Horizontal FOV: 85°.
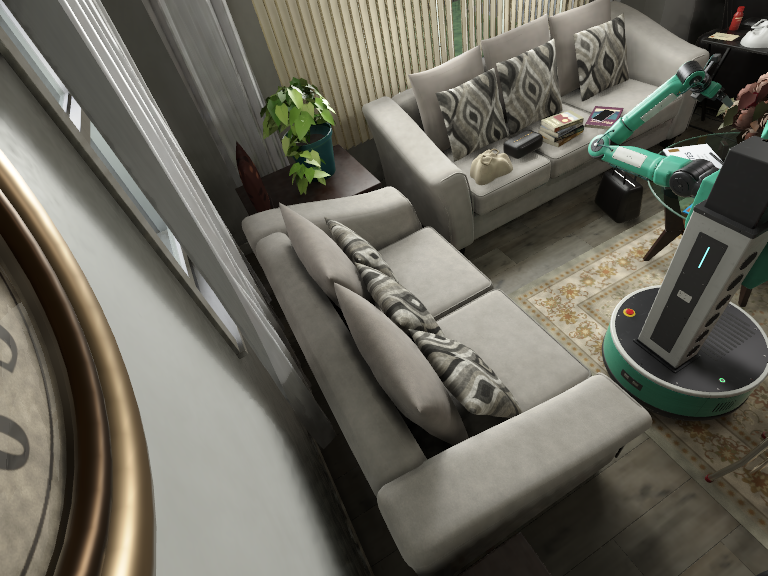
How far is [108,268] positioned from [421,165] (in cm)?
194.1

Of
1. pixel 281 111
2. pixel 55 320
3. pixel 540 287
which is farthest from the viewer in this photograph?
pixel 540 287

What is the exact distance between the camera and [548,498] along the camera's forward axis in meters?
1.433

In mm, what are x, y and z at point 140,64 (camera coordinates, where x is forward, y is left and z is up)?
(2186, 1270, 1166)

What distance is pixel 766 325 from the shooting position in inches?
79.40

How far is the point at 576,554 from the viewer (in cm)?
155.5

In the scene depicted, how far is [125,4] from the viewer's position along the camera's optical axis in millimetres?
2023

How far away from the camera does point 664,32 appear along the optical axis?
283.6 centimetres

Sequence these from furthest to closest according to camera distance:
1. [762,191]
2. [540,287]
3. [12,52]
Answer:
1. [540,287]
2. [762,191]
3. [12,52]

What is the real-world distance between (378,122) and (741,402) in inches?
88.16

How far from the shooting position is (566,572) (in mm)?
1524

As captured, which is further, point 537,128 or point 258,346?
point 537,128

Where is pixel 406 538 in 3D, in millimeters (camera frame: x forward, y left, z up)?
(979, -53, -585)

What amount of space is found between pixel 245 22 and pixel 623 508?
9.629 feet

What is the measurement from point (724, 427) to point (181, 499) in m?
2.107

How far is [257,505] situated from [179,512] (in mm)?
304

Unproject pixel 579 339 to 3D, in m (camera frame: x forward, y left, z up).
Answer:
(2.150, -1.003, -0.264)

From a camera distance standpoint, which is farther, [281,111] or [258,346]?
[281,111]

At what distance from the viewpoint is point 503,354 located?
1658 millimetres

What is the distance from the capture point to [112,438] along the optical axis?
13.55 inches

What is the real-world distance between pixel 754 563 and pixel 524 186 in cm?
191.9

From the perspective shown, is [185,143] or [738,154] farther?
[185,143]

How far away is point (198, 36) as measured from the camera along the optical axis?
7.018ft
